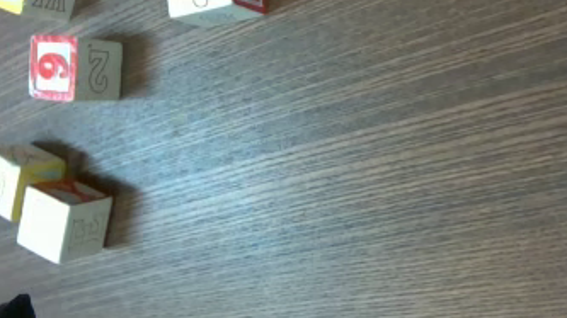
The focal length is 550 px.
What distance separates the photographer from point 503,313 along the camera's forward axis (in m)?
0.210

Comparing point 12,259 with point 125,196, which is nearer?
point 125,196

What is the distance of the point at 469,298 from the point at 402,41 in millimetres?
104

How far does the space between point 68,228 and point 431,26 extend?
0.188m

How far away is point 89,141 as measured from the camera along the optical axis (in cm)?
29.2

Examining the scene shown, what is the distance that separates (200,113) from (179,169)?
0.097 ft

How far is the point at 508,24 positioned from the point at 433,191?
6.9cm

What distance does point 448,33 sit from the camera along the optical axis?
0.686ft

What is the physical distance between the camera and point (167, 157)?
0.271m

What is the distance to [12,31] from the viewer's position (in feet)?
1.013

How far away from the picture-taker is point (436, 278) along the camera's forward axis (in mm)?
220

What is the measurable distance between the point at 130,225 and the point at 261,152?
3.34 inches

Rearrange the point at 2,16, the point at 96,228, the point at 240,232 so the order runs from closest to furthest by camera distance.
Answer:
the point at 240,232, the point at 96,228, the point at 2,16

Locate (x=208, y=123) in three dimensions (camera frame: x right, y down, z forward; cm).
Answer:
(-3.5, -1.7, 25.9)

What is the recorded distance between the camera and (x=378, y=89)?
0.223 m

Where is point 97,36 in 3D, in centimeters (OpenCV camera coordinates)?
(-9.5, -6.3, 28.3)

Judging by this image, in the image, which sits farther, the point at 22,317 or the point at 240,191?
the point at 240,191

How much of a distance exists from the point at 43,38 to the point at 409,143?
0.573ft

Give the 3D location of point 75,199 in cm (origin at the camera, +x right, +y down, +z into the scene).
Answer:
(-10.0, 1.9, 27.0)

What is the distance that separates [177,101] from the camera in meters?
0.266

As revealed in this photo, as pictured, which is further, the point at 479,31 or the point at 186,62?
the point at 186,62

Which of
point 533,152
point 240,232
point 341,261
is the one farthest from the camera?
point 240,232

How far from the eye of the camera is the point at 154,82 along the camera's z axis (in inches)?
10.65
